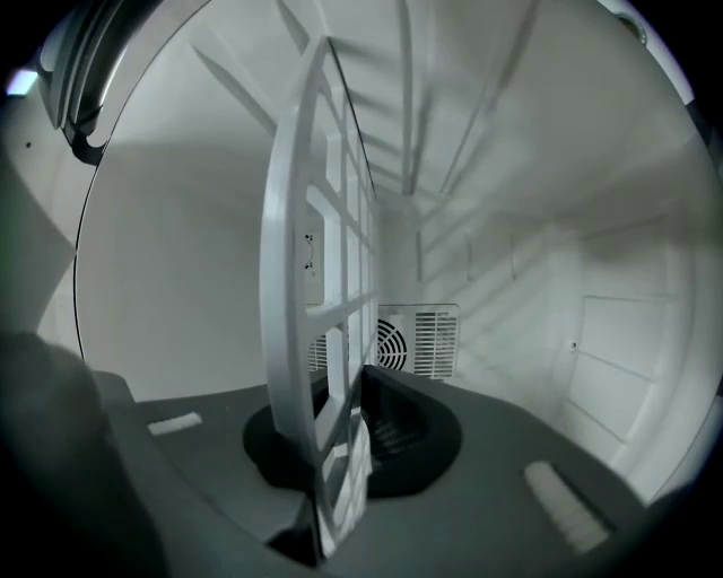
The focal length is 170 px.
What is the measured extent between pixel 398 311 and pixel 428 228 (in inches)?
3.93

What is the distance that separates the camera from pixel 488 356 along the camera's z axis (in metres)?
0.169

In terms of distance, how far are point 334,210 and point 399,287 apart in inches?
5.31

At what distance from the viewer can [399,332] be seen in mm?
183

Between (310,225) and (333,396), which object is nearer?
(333,396)

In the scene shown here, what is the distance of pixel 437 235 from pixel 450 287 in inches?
2.37

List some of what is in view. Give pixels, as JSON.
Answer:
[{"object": "white grid shelf", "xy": [321, 282]}]

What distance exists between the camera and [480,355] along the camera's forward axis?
0.171 metres

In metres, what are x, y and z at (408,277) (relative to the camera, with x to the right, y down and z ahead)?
(0.053, -0.009, 0.184)

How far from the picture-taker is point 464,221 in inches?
6.81

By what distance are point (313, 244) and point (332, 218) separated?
0.146 m

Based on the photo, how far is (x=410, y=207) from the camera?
183 millimetres

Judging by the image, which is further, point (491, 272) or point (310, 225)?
point (310, 225)

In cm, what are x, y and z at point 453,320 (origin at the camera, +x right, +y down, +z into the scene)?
(10.5, 3.9, 17.7)

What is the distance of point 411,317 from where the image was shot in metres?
0.182

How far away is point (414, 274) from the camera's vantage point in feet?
0.601

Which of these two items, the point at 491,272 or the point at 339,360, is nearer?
the point at 339,360

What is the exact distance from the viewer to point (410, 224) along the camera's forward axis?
18.5cm
